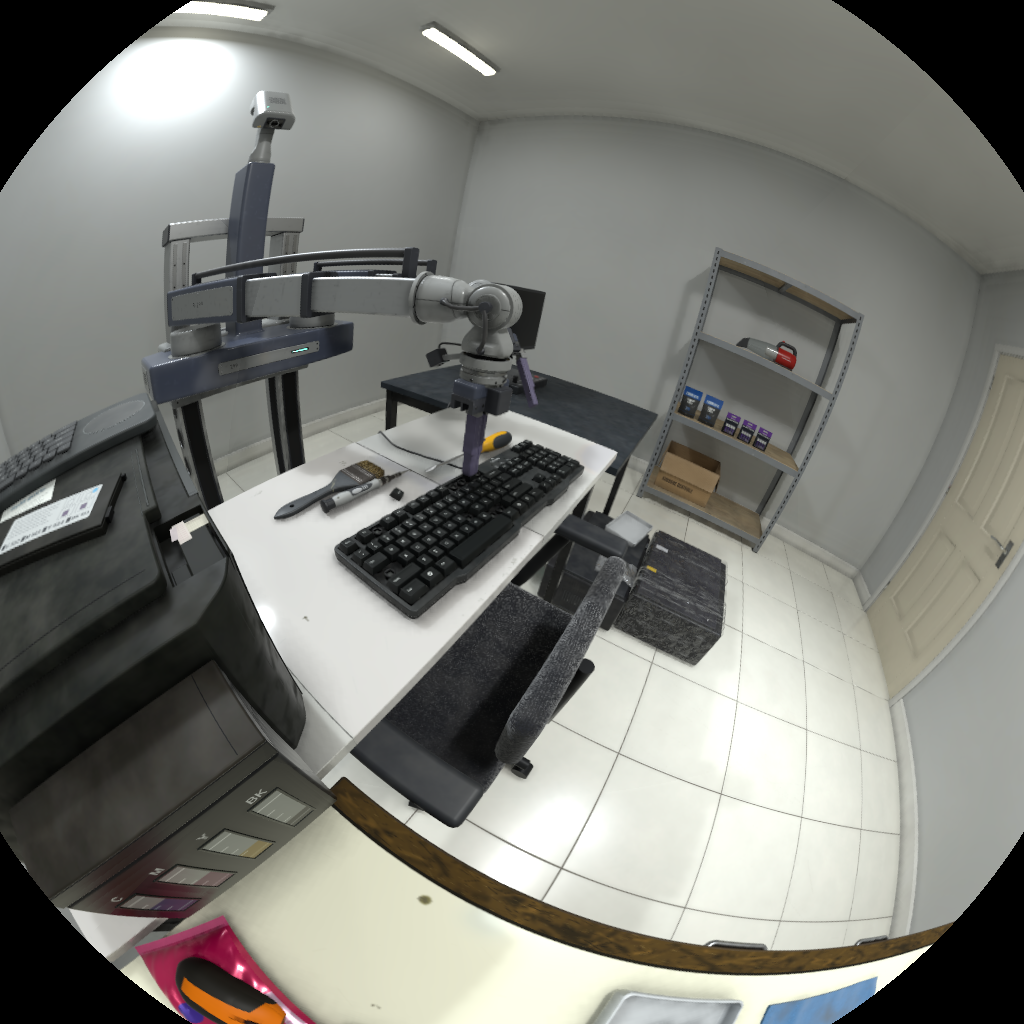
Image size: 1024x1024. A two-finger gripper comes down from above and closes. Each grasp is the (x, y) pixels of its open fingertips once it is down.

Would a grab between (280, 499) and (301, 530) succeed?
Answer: No

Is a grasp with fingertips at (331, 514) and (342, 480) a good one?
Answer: No

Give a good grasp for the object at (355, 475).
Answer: [[320, 485], [356, 507]]

